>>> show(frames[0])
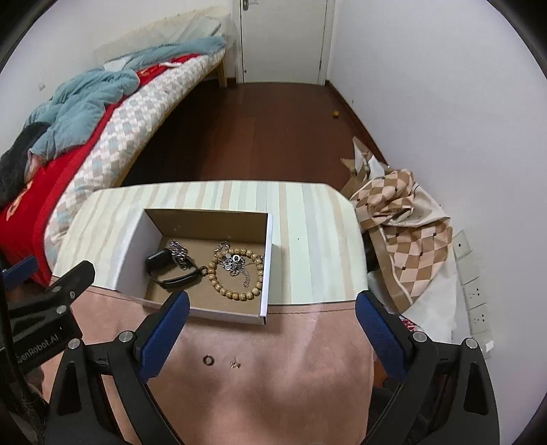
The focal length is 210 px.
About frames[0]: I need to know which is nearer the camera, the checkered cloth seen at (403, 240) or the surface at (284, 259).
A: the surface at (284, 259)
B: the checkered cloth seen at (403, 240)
A
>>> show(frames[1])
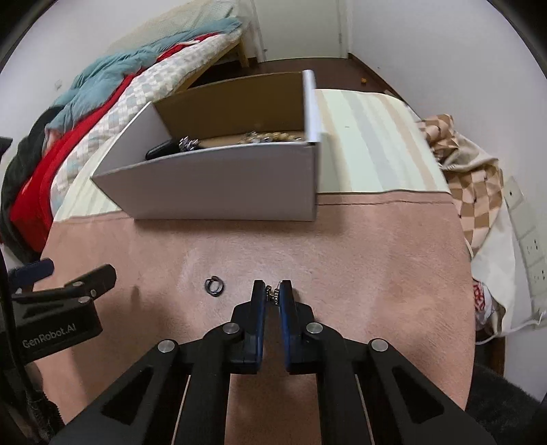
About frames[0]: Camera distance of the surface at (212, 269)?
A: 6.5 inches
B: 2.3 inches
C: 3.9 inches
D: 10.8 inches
D
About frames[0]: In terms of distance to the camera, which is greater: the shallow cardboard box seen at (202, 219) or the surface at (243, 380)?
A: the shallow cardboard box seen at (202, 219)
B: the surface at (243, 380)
A
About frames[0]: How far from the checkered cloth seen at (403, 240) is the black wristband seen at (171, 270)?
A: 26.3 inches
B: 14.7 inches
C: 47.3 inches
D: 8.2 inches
A
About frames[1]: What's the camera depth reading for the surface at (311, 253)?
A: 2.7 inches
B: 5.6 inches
B
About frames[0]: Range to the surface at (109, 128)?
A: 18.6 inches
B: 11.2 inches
A
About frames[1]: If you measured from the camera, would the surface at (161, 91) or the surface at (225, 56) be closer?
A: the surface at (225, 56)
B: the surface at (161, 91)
B
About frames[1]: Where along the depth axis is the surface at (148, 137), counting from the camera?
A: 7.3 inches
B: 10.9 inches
A
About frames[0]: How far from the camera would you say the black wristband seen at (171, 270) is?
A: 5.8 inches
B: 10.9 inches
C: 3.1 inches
B
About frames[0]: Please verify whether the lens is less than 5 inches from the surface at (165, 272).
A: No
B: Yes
A
